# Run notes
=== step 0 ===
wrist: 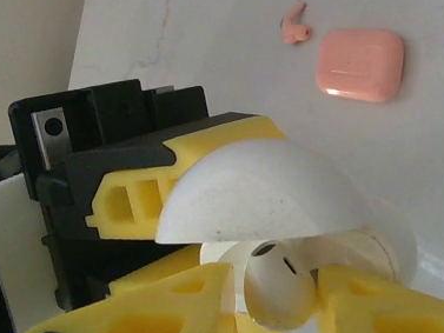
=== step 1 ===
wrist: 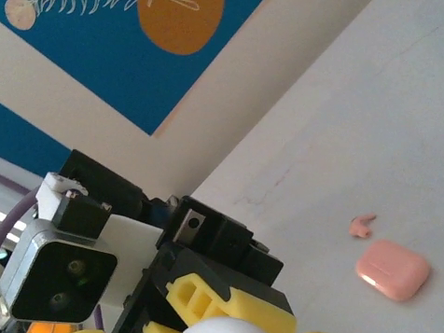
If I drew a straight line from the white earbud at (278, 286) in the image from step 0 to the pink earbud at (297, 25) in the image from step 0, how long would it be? 27.0cm
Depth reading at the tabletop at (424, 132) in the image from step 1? 39.5cm
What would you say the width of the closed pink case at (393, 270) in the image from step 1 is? 5.7cm
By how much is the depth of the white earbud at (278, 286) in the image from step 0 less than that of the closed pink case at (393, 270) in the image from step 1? 23.4cm
